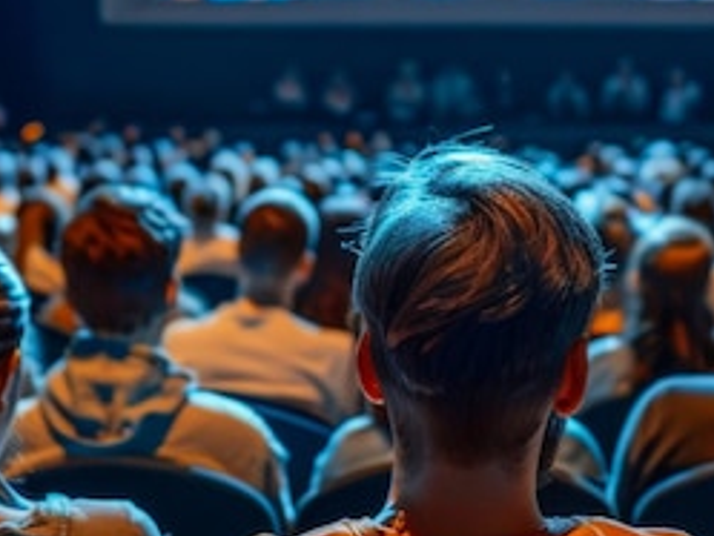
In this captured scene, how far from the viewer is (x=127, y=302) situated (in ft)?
8.58

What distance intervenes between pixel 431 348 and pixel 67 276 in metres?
1.69

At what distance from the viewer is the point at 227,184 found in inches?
268

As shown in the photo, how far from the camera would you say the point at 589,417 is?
2.98 metres

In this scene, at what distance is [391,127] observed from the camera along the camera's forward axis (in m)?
14.5

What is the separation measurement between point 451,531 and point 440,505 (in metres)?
0.02

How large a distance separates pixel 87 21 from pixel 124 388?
553 inches

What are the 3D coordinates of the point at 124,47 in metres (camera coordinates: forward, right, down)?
(15.88, -2.75, -2.64)

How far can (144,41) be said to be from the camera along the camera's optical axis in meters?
15.9

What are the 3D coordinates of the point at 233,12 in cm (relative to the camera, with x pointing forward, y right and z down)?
(1451, -134, -280)

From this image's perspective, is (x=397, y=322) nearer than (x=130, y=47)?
Yes

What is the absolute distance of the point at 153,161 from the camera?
9408 millimetres

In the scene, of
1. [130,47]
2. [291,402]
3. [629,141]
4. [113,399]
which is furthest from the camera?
[130,47]

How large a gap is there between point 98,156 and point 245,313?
6.54m

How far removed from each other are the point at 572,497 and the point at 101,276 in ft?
3.51

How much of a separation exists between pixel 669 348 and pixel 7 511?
189cm

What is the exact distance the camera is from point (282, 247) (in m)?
3.36

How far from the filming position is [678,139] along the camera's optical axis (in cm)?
1339

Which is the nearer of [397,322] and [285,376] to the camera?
[397,322]

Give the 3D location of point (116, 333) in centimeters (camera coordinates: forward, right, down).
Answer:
(261, -46, 13)

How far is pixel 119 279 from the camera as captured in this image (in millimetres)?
2627

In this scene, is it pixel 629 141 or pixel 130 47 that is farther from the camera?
pixel 130 47

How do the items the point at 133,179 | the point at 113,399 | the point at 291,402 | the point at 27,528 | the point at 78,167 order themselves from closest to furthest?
1. the point at 27,528
2. the point at 113,399
3. the point at 291,402
4. the point at 133,179
5. the point at 78,167
